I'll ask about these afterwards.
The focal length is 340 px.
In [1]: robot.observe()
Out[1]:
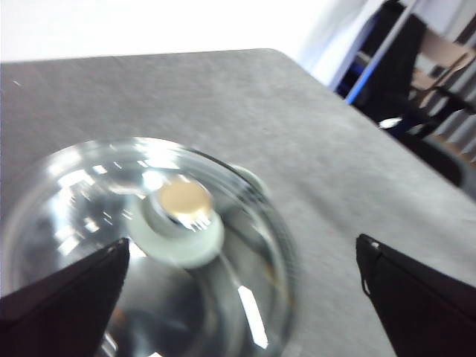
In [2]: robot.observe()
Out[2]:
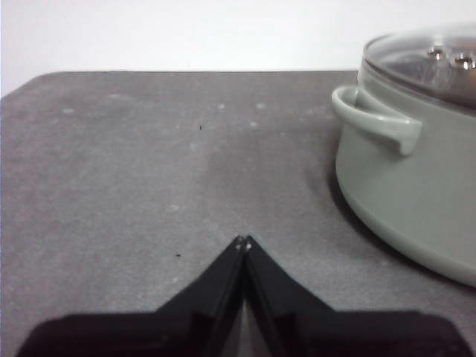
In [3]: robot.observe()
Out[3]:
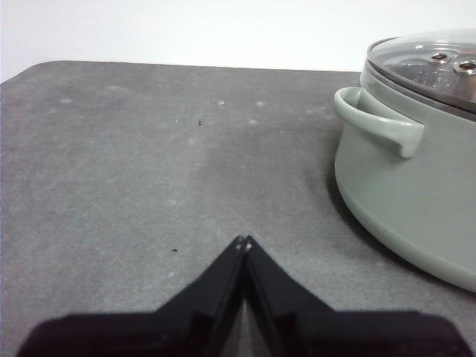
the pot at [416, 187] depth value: 23.5 cm
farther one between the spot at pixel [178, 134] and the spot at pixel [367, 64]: the spot at pixel [178, 134]
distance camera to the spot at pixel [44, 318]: 22.3 cm
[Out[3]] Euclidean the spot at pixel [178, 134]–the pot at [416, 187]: 30.4 cm
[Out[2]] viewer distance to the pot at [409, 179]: 23.9 cm
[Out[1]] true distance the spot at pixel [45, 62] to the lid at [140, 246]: 51.8 cm
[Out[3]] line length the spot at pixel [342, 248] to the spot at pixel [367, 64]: 15.7 cm
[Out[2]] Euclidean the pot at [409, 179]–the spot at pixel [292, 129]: 25.6 cm
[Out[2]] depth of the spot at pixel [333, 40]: 70.4 cm
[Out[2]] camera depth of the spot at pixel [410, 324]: 5.5 cm
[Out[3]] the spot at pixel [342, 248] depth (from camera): 29.0 cm
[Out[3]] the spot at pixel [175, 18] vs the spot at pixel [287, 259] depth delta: 38.9 cm
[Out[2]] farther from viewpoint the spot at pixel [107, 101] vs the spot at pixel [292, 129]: the spot at pixel [107, 101]
